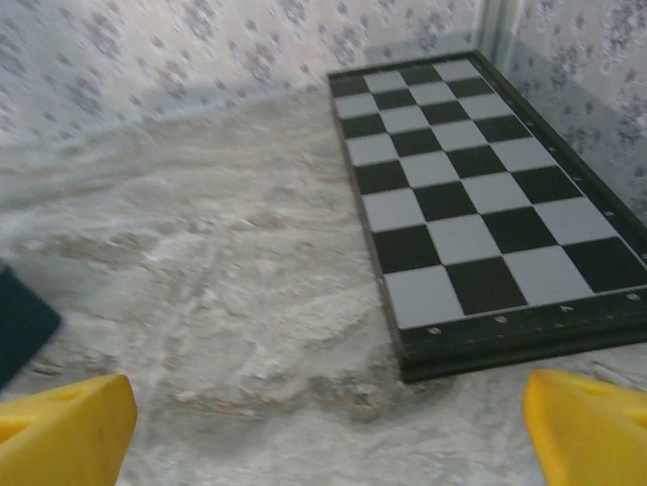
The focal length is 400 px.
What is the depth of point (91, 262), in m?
0.350
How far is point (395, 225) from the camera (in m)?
0.284
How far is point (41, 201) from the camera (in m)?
0.416
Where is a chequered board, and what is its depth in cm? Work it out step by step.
Location: (475, 203)
Edge pixels: (365, 228), (606, 186)
Apparent span = sqrt((606 - 365)^2 + (228 - 186)^2) = 245 px
Real span ≈ 17.6 cm
Distance = focal length * real span / apparent span = 400 * 17.6 / 245 = 28.7 cm
